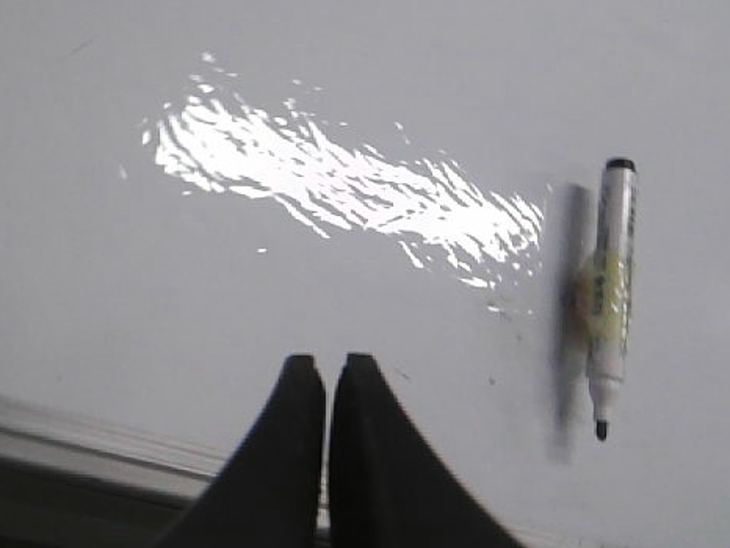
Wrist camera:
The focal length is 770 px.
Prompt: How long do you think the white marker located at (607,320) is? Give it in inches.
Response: 4.9 inches

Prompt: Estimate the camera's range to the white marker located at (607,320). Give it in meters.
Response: 0.332 meters

